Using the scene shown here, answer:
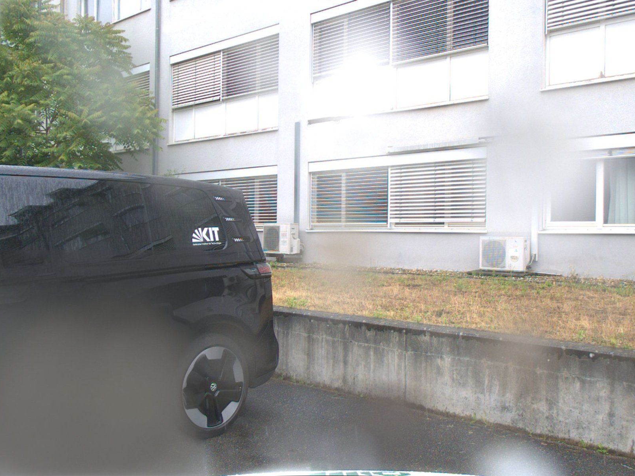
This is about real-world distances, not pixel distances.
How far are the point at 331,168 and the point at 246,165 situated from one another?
273 cm

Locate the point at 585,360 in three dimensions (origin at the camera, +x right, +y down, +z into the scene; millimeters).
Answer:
(1908, 835, 4546)

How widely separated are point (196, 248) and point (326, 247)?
890 centimetres

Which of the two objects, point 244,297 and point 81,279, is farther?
point 244,297

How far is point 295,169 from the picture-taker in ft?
46.7

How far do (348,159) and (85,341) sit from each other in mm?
9721

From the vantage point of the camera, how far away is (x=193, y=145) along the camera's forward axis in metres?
16.7

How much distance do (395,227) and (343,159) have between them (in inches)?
71.8

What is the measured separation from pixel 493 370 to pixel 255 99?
1152cm

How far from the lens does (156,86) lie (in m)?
17.8

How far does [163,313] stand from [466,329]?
2517mm

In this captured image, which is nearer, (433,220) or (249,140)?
(433,220)

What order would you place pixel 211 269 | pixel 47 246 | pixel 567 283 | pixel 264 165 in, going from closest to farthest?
1. pixel 211 269
2. pixel 47 246
3. pixel 567 283
4. pixel 264 165

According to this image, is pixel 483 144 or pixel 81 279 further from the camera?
pixel 483 144

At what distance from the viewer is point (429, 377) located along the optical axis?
17.7 feet

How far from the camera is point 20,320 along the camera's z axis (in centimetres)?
369

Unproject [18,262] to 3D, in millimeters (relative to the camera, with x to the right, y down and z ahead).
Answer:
(-1666, 132, 3598)

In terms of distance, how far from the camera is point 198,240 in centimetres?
480

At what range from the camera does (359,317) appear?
6.07 meters

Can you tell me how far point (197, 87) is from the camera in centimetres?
1680

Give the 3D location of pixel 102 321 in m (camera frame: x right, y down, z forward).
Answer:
(-1.33, 0.49, 3.97)

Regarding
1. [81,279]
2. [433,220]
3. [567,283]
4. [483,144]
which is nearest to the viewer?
[81,279]

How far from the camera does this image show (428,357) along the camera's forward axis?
214 inches
